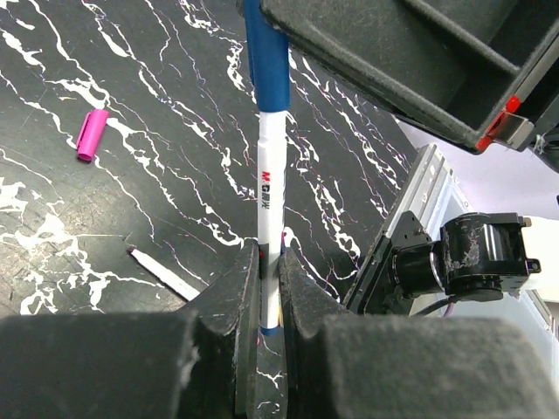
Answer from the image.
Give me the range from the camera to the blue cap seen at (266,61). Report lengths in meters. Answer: It's about 0.098 m away.
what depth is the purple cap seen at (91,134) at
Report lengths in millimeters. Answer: 256 mm, roughly.
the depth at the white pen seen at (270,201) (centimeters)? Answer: Depth: 11.8 cm.
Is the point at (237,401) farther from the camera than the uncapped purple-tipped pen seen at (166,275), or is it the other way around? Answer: The uncapped purple-tipped pen seen at (166,275), I'd say.
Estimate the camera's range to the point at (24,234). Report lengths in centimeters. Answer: Roughly 22.1 cm.
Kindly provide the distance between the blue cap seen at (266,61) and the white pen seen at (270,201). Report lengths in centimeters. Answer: They're about 4.4 cm apart.
